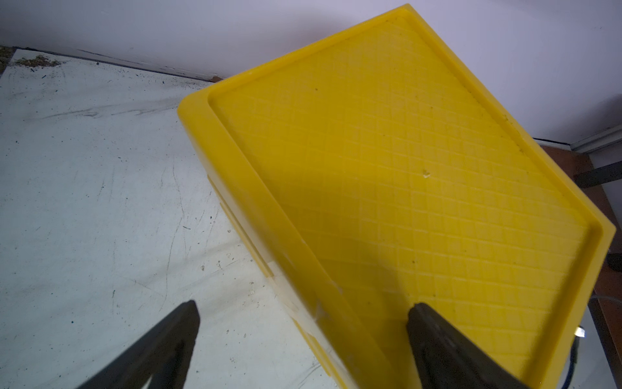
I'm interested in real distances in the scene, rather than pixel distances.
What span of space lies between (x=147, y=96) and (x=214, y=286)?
29.0 centimetres

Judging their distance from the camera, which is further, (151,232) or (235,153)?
(151,232)

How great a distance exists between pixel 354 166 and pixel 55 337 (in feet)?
1.15

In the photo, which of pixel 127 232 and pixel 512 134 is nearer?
pixel 512 134

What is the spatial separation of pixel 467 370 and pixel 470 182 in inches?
3.86

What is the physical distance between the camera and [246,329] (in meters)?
0.27

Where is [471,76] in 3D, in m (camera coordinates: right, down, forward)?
(0.117, -0.076, 0.154)

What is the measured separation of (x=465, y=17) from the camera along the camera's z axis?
0.28 m

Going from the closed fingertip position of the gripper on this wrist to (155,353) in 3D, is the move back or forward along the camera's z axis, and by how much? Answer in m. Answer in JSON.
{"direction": "back", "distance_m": 0.028}

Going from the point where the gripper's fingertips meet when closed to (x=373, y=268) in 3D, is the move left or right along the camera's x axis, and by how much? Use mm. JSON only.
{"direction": "right", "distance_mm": 31}

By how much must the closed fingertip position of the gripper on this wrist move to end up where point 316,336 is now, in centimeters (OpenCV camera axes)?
(0.5, 1.1, 0.3)

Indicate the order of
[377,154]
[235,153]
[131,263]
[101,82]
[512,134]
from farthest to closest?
[101,82] > [131,263] > [512,134] > [377,154] > [235,153]

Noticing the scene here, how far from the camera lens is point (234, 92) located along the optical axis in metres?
0.11

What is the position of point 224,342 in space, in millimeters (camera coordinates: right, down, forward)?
(-97, 169, 263)

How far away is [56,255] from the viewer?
254mm

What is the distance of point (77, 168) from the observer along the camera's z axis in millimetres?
288

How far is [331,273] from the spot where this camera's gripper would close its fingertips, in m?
0.02

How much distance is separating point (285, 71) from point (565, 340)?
0.640ft

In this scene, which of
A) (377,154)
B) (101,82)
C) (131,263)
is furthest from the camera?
(101,82)

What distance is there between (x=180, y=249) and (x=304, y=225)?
25.1 cm

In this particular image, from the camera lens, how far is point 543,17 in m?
0.28

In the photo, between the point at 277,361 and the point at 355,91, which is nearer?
the point at 355,91

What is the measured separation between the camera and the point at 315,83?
12.6 cm

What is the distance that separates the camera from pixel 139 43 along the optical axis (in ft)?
1.08

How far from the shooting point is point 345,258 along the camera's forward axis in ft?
0.33

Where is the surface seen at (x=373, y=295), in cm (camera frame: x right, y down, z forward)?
(3.0, 4.3, 9.7)

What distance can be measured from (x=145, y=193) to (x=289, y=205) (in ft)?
0.94
